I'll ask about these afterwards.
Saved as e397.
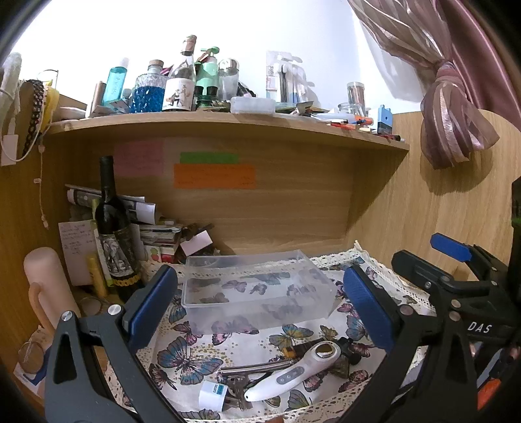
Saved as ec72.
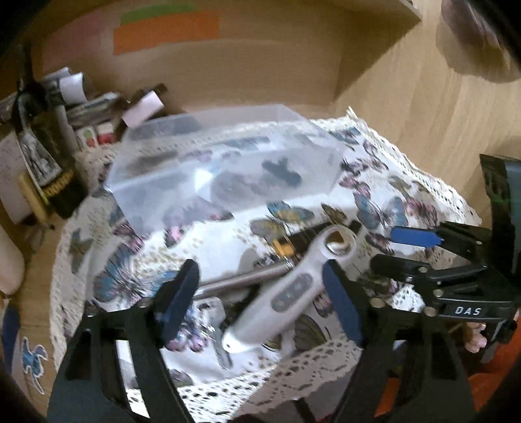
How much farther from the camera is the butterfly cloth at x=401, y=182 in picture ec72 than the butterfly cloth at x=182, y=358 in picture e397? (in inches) 2.9
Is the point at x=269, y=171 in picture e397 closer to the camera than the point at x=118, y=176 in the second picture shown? No
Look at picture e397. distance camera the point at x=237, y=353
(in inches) 9.7
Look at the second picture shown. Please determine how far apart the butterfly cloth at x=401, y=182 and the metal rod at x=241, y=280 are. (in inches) 12.5
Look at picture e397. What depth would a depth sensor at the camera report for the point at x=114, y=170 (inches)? 16.1
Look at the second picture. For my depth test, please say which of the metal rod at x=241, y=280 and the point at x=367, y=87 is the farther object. point at x=367, y=87
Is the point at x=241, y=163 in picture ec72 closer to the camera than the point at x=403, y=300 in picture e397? Yes
